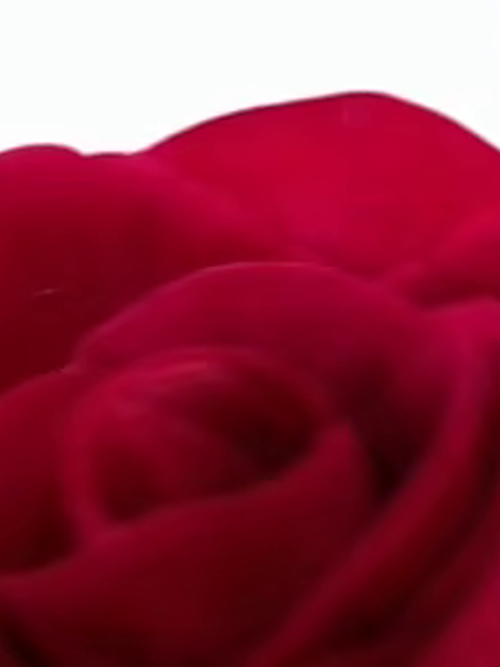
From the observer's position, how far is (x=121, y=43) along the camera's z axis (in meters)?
0.251

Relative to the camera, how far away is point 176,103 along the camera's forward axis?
0.811ft

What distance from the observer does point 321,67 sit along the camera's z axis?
23.4 cm

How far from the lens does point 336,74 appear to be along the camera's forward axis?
0.232 m

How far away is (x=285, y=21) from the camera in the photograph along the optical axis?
0.776 feet
